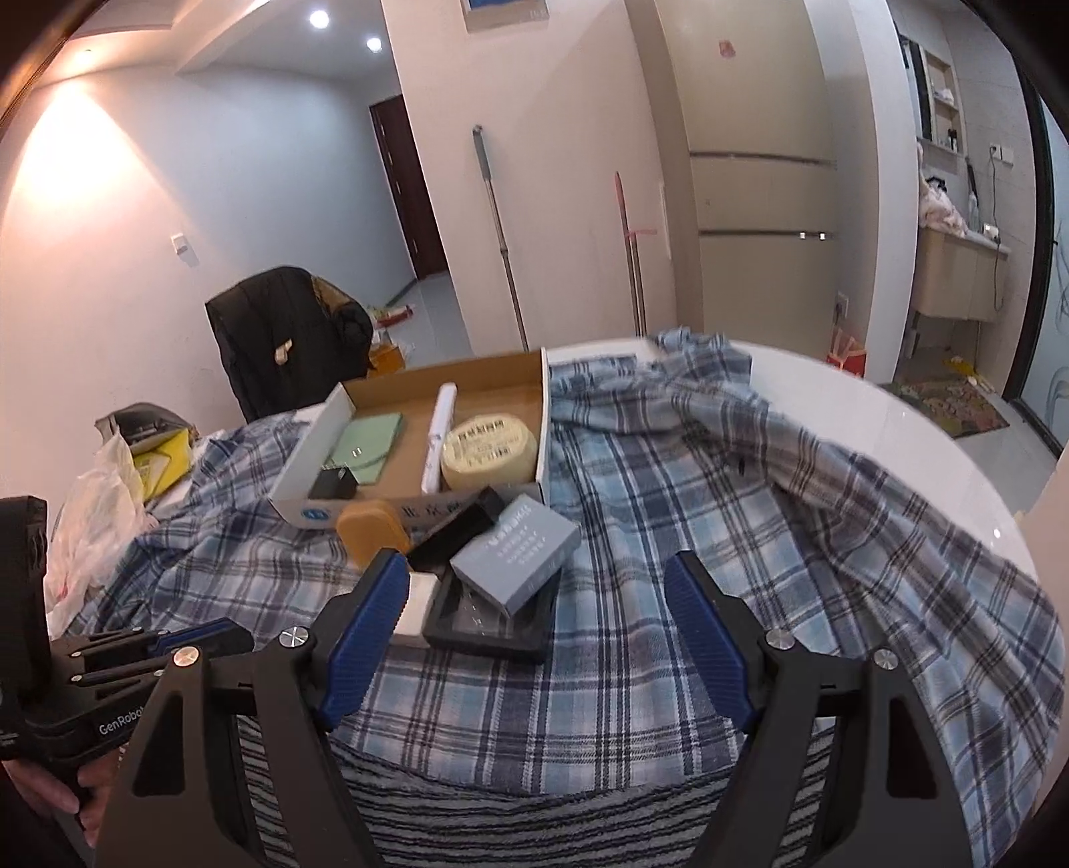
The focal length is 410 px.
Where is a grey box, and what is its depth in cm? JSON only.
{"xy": [514, 559], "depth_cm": 22.1}
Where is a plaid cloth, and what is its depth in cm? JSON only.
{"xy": [669, 456], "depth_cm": 31.6}
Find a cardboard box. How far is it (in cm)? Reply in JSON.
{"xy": [499, 384], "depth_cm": 42.6}
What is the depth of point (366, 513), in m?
0.244
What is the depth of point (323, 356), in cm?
137.7
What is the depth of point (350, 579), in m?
0.273
